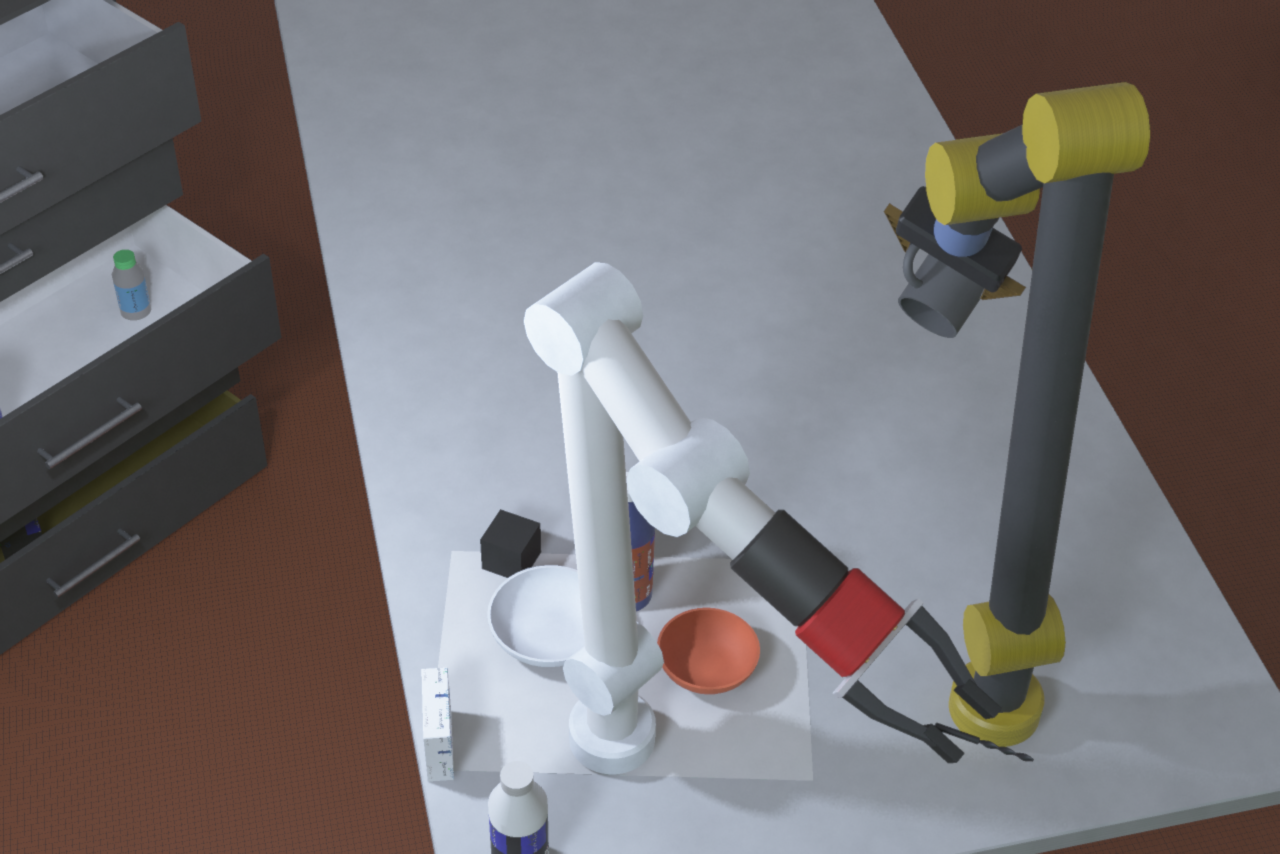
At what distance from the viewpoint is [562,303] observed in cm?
152.0

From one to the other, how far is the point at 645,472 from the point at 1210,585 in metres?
0.888

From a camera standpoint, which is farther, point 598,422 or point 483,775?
point 483,775

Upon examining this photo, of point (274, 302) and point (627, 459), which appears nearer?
point (627, 459)

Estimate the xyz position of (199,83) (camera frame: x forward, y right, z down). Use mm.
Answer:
(3774, -875, -683)

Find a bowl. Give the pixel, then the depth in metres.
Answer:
[708, 650], 2.007 metres

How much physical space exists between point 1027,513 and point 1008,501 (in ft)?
0.070

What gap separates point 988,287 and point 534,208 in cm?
88.0

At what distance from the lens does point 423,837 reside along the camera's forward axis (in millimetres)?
2562

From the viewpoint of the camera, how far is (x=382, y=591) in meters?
2.863

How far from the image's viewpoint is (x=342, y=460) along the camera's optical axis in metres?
3.054

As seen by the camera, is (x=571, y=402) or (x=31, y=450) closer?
(x=571, y=402)

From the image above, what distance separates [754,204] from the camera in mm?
2548

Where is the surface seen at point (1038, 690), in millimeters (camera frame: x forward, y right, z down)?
(1941, 407, 269)

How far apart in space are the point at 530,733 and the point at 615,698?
165mm

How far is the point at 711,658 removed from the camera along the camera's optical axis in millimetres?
2000

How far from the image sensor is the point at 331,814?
8.480 ft

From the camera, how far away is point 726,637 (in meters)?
2.012
